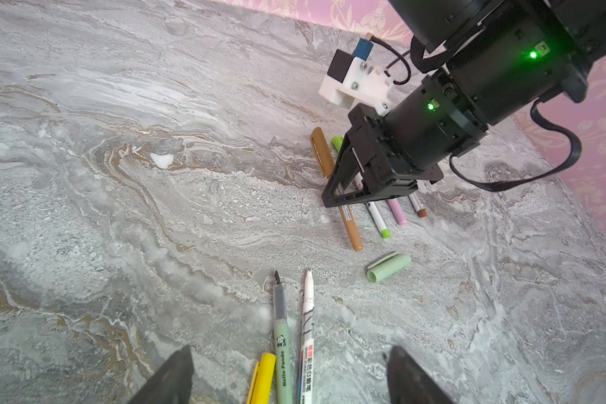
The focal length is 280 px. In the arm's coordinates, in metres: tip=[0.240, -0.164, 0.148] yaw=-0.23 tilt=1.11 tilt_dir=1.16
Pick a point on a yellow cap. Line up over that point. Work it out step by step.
Yellow cap: at (259, 389)
Going straight down, the gripper lands at: (220, 391)
Error right in the image ≈ 0.026 m
Error up in the image ≈ 0.001 m
Image right, in the arm's axes = (cos(yaw), sin(yaw)) = (cos(-0.23), sin(-0.23)) = (0.974, -0.228)
Image up, in the arm's axes = (-sin(yaw), cos(yaw)) = (0.228, 0.974)
Move = error right × image right + error up × image up = 0.026 × (0.974, -0.228) + 0.001 × (0.228, 0.974) = (0.026, -0.005) m
Goal = tip + move = (0.240, -0.164) + (0.026, -0.005) = (0.266, -0.169) m
Distance to move = √(0.026² + (-0.005)²) = 0.026 m
Already lined up (within 0.02 m)? 0.026 ≥ 0.02, so no
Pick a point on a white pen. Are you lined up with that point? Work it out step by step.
White pen: at (307, 346)
Going straight down, the gripper lands at: (220, 391)
Error right in the image ≈ 0.064 m
Error up in the image ≈ 0.029 m
Image right, in the arm's axes = (cos(yaw), sin(yaw)) = (cos(-0.23), sin(-0.23)) = (0.974, -0.228)
Image up, in the arm's axes = (-sin(yaw), cos(yaw)) = (0.228, 0.974)
Move = error right × image right + error up × image up = 0.064 × (0.974, -0.228) + 0.029 × (0.228, 0.974) = (0.069, 0.014) m
Goal = tip + move = (0.240, -0.164) + (0.069, 0.014) = (0.309, -0.150) m
Distance to move = √(0.069² + 0.014²) = 0.070 m
Lined up (within 0.02 m)? 0.070 ≥ 0.02, so no
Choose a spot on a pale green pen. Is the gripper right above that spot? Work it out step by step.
Pale green pen: at (282, 369)
Going straight down, the gripper lands at: (220, 391)
Error right in the image ≈ 0.043 m
Error up in the image ≈ 0.013 m
Image right, in the arm's axes = (cos(yaw), sin(yaw)) = (cos(-0.23), sin(-0.23)) = (0.974, -0.228)
Image up, in the arm's axes = (-sin(yaw), cos(yaw)) = (0.228, 0.974)
Move = error right × image right + error up × image up = 0.043 × (0.974, -0.228) + 0.013 × (0.228, 0.974) = (0.045, 0.003) m
Goal = tip + move = (0.240, -0.164) + (0.045, 0.003) = (0.285, -0.161) m
Distance to move = √(0.045² + 0.003²) = 0.045 m
Lined up (within 0.02 m)? 0.045 ≥ 0.02, so no
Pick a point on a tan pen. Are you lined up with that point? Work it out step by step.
Tan pen: at (349, 224)
Going straight down, the gripper lands at: (220, 391)
Error right in the image ≈ 0.115 m
Error up in the image ≈ 0.143 m
Image right, in the arm's axes = (cos(yaw), sin(yaw)) = (cos(-0.23), sin(-0.23)) = (0.974, -0.228)
Image up, in the arm's axes = (-sin(yaw), cos(yaw)) = (0.228, 0.974)
Move = error right × image right + error up × image up = 0.115 × (0.974, -0.228) + 0.143 × (0.228, 0.974) = (0.145, 0.113) m
Goal = tip + move = (0.240, -0.164) + (0.145, 0.113) = (0.385, -0.051) m
Distance to move = √(0.145² + 0.113²) = 0.184 m
Lined up (within 0.02 m)? 0.184 ≥ 0.02, so no
